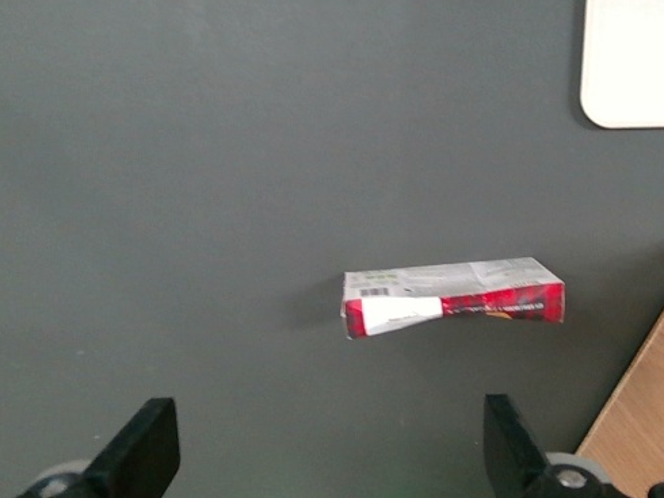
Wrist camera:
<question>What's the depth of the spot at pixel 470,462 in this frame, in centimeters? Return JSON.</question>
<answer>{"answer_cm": 65.3}</answer>
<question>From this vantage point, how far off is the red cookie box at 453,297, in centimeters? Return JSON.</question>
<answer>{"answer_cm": 49.4}</answer>
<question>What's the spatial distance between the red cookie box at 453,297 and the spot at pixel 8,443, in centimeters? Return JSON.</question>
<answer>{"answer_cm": 57.9}</answer>
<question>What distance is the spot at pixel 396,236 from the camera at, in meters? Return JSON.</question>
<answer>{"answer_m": 0.584}</answer>
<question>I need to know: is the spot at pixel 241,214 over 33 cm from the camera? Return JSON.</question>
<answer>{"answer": true}</answer>
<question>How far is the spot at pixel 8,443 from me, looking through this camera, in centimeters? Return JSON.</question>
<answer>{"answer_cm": 68.0}</answer>
